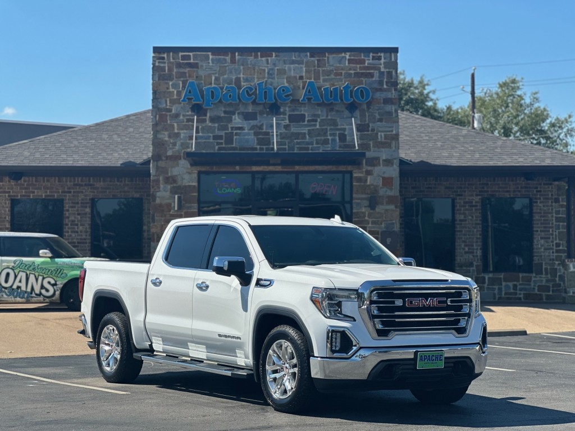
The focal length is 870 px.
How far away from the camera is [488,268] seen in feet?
76.5

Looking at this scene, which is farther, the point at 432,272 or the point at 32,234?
the point at 32,234

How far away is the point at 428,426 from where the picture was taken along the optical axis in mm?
7312

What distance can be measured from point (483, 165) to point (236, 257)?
15.3 m

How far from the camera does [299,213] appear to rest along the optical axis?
21.0 metres

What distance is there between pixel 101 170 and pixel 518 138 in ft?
129

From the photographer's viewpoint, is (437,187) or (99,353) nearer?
(99,353)

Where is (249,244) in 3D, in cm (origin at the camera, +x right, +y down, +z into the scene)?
(-39, 30, 868)

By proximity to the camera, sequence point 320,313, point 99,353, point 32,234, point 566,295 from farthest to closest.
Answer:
point 566,295 > point 32,234 > point 99,353 > point 320,313

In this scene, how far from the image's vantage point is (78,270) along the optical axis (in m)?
18.3

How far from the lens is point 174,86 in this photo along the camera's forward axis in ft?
67.6

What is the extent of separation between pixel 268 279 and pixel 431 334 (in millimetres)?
1600

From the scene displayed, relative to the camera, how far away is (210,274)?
29.0 ft

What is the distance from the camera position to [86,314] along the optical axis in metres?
10.8

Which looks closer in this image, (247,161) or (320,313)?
(320,313)

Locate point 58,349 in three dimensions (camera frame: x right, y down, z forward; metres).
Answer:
(-3.65, 2.14, 13.79)

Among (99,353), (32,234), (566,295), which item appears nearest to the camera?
(99,353)

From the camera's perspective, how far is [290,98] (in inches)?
815

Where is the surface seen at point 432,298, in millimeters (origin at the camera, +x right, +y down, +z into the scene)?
(1301, 742, 7766)

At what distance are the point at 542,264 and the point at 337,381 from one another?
17068mm

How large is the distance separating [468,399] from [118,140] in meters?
18.1

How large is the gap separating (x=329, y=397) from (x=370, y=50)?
526 inches

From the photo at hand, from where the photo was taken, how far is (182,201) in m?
20.6
